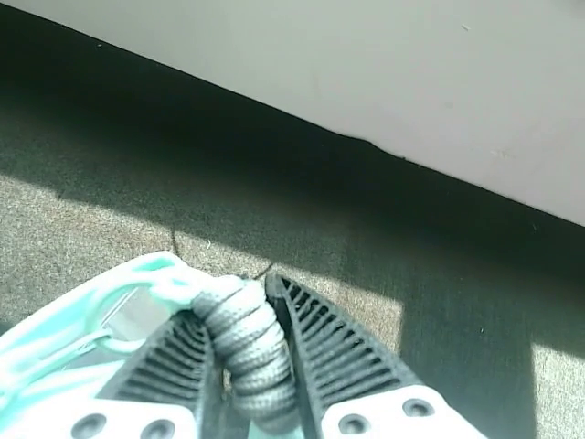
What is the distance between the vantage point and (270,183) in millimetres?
405

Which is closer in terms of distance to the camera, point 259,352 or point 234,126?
point 259,352

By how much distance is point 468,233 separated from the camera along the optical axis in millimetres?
442

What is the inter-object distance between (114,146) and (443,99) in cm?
30.8

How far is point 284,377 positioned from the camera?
102 mm

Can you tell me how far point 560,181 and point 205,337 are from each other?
0.469m

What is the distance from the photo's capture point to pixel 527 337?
404 millimetres

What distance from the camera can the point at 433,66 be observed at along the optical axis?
0.358m

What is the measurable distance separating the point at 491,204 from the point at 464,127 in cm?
11.0

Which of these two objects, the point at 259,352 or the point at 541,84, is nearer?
the point at 259,352

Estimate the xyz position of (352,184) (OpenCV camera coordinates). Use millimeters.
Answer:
(50, -37, 432)

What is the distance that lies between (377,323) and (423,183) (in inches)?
6.89

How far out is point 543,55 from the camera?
331 mm

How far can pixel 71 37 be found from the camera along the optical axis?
0.424m

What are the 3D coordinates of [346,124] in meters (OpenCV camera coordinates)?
(0.045, -0.100, 0.435)

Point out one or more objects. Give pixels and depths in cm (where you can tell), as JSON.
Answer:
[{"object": "grey knotted cord", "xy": [254, 346]}, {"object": "white wall", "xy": [384, 82], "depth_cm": 38.1}]

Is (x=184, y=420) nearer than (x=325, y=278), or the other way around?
(x=184, y=420)

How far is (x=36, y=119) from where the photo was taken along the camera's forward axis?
14.65 inches
